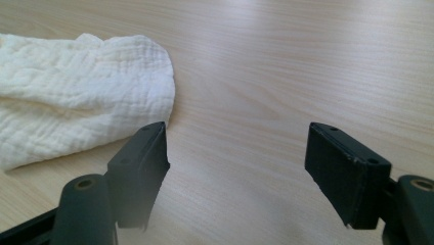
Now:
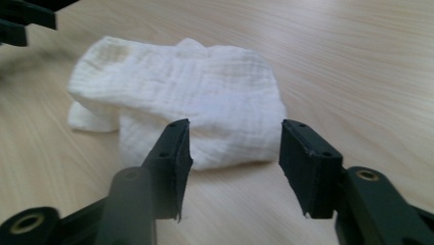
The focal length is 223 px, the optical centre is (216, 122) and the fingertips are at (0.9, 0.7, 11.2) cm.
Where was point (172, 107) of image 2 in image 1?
[50, 89]
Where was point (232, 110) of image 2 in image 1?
[117, 86]
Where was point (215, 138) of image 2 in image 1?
[101, 114]
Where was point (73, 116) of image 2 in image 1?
out of view
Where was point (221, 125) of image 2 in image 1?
[103, 98]
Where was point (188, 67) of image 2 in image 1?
[79, 57]
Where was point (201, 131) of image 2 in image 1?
[86, 110]
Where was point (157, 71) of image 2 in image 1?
[38, 61]
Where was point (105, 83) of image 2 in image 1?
out of view
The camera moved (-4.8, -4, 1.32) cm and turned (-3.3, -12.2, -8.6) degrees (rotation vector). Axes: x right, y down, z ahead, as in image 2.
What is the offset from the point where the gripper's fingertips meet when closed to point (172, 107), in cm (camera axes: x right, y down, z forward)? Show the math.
In image 1: (50, 89)
Lens distortion: small
Corrected for the turn = (50, 89) rotated by (3.3, 12.2, 8.6) degrees = (120, 62)
Disparity in x = 120 - 172 = -52 px
Pixels from centre = 120 - 216 = -96 px
Depth = (focal length · move right - pixels from centre · move ahead) / disparity = (223 · (-4.8) - (-96) · 1.32) / (-52) = (-1070.4 - (-126.72)) / (-52) = -943.68 / (-52) = 18.1 cm
Right of the camera = (x - centre x) · depth / focal length = (172 - 216) · 18.1 / 223 = -3.6 cm
Down from the camera = (y - centre y) · depth / focal length = (107 - 122) · 18.1 / 223 = -1.2 cm
Offset = (right, down, depth) - fingertips = (-3.6, -1.2, 18.1) - (0.9, 0.7, 11.2) = (-4.5, -1.9, 6.9) cm
Is that point where the fingertips would close? no
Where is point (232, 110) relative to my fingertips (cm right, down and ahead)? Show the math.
In image 1: (117, 86)
Lens distortion: small
Corrected for the turn = (117, 86) rotated by (3.3, 12.2, 8.6) degrees = (176, 65)
Disparity in x = 176 - 232 = -56 px
Pixels from centre = 176 - 216 = -40 px
Depth = (focal length · move right - pixels from centre · move ahead) / disparity = (223 · (-4.8) - (-40) · 1.32) / (-56) = (-1070.4 - (-52.8)) / (-56) = -1017.6 / (-56) = 18.2 cm
Right of the camera = (x - centre x) · depth / focal length = (232 - 216) · 18.2 / 223 = 1.3 cm
Down from the camera = (y - centre y) · depth / focal length = (110 - 122) · 18.2 / 223 = -1.0 cm
Offset = (right, down, depth) - fingertips = (1.3, -1.0, 18.2) - (0.9, 0.7, 11.2) = (0.4, -1.7, 7.0) cm
Is that point where the fingertips would close? no
